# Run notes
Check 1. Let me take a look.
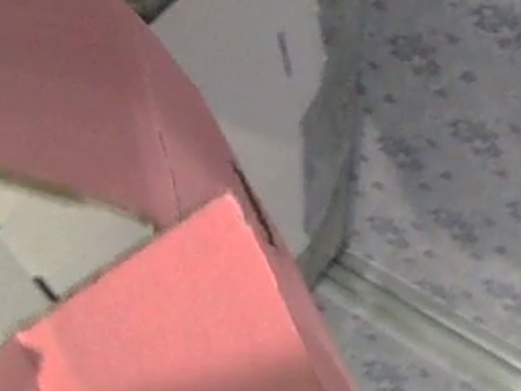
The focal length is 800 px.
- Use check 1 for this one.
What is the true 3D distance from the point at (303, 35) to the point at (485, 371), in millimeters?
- Estimated: 459 mm.
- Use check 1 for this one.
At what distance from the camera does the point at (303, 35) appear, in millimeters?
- It's about 498 mm away.
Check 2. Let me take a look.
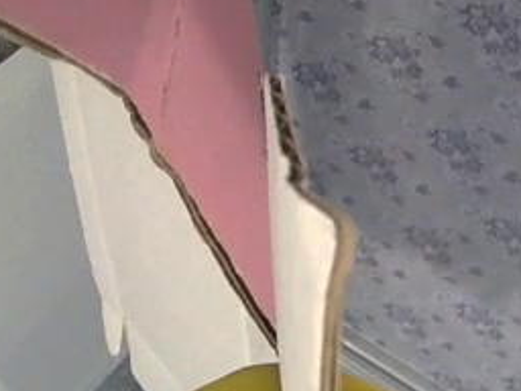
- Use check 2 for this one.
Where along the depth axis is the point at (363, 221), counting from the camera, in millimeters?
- About 741 mm from the camera.
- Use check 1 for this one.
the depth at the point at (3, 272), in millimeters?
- Its depth is about 377 mm.
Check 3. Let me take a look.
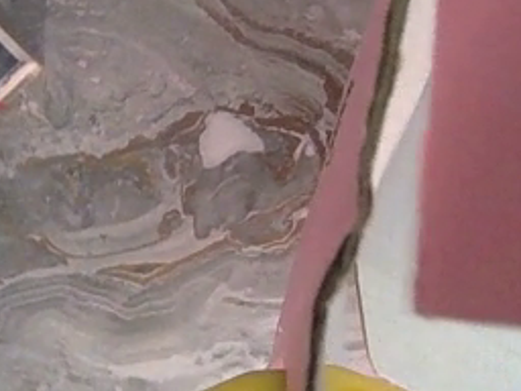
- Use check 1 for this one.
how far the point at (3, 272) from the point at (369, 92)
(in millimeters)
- It comes to 407 mm.
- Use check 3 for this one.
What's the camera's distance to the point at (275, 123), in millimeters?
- It's 275 mm away.
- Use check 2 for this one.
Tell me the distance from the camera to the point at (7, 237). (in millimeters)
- 459 mm, roughly.
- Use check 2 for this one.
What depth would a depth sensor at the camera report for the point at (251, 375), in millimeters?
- Estimated at 88 mm.
